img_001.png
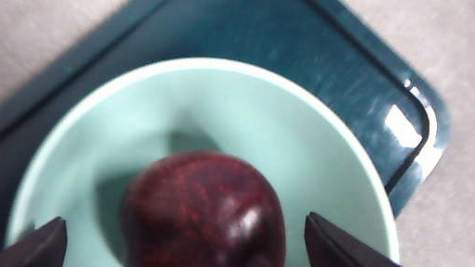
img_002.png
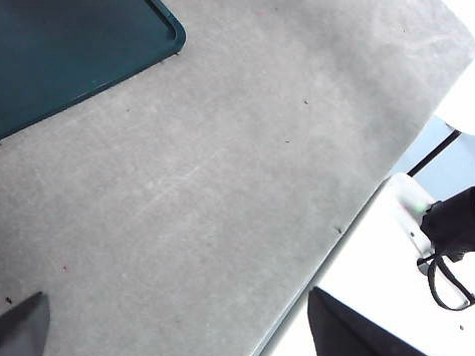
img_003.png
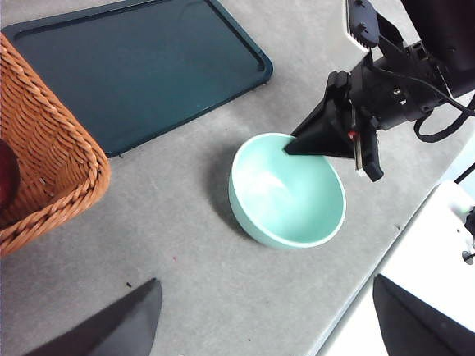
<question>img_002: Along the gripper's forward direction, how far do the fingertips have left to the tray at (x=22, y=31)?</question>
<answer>32.6 centimeters</answer>
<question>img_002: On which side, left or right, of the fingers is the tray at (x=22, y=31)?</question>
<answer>left</answer>
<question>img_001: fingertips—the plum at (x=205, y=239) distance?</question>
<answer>0.6 centimeters</answer>
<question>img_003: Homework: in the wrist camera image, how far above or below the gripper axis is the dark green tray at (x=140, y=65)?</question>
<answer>up by 6.2 centimeters</answer>
